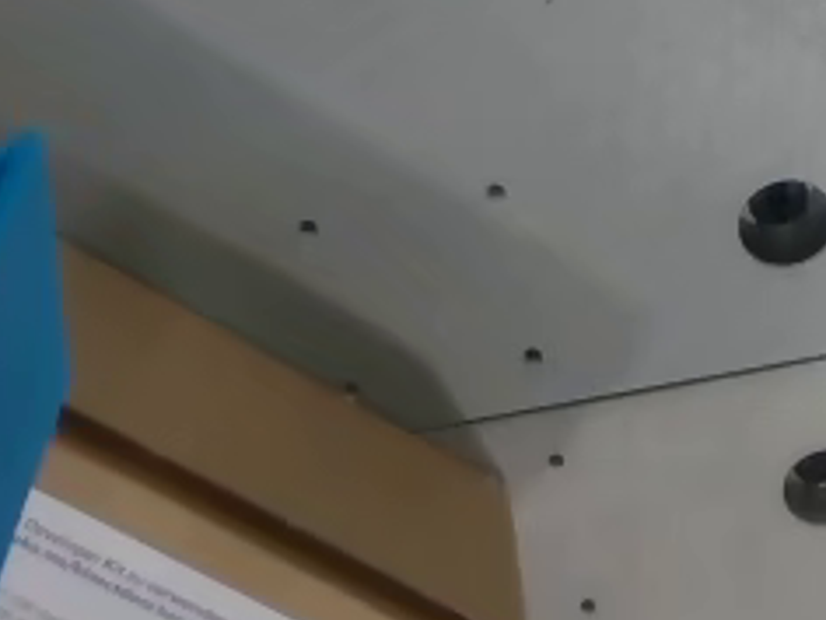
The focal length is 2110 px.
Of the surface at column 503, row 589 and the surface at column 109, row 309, the surface at column 109, row 309 is lower.
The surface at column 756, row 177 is 0 cm above the table.
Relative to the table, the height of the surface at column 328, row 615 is 6 cm.
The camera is 35 cm above the table.
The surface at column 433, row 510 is 3 cm above the table.
